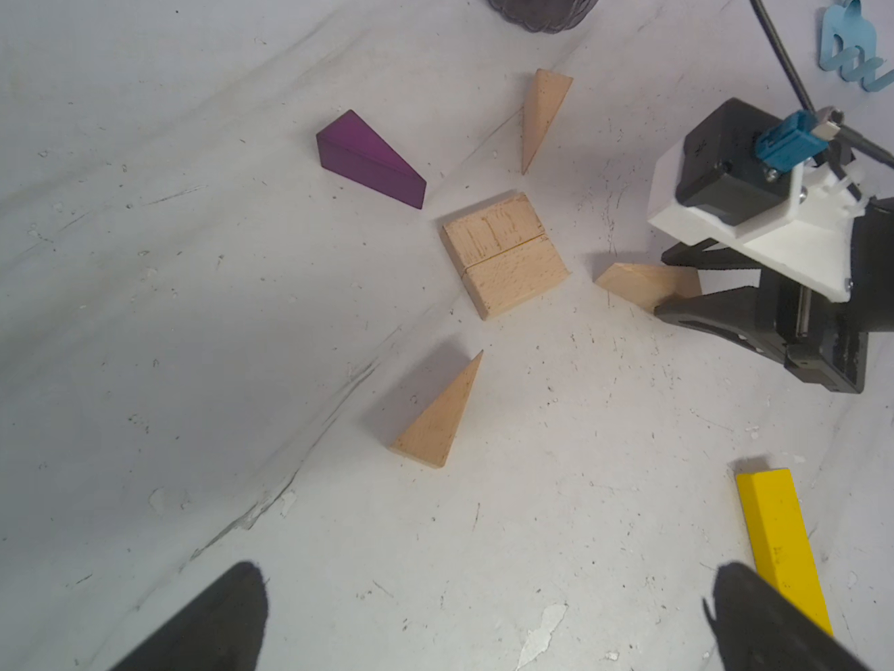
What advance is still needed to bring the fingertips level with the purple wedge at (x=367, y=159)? Depth-wise, along the approach, the purple wedge at (x=367, y=159) lies in front of the fingers by 20.0cm.
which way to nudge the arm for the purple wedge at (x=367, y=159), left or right In this image, the purple wedge at (x=367, y=159) sits on the gripper's left.
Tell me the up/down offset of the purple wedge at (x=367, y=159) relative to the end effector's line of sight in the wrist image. In the wrist view, the vertical jog that puts the tool tip in line with the purple wedge at (x=367, y=159) is 5.4cm up.
